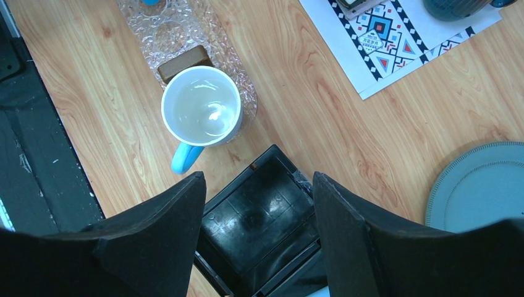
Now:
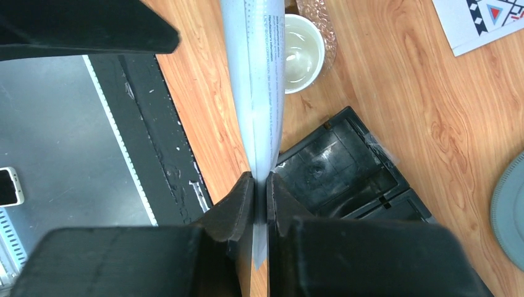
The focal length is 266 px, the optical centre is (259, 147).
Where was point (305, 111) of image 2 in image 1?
[234, 164]
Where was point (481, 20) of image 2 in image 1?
[375, 68]
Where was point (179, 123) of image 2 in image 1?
[92, 194]
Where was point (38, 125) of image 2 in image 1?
out of view
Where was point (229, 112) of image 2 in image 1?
[151, 175]
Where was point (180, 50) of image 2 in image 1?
[91, 113]
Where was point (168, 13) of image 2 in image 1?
[77, 77]
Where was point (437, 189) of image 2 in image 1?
hidden
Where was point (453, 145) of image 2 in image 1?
[380, 180]
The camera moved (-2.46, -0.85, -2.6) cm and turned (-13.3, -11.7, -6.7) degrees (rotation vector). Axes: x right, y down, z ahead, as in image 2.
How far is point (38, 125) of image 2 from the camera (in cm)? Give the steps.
Match in image 1: out of view, so can't triangulate
Depth ~ 50.9 cm
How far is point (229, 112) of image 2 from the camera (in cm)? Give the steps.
Match in image 1: (151, 175)
Lens distortion: small
Without the rotation = (151, 175) rotated by (13.3, 11.7, 6.7) degrees = (211, 104)
Parallax in x = 211 - 229 = -18 px
Pixels from centre = 211 - 259 = -48 px
Depth = (focal length * move right - pixels from centre * move ahead) / parallax = (266 * (-2.46) - (-48) * (-2.6)) / (-18) = (-654.36 - 124.8) / (-18) = -779.16 / (-18) = 43.3 cm
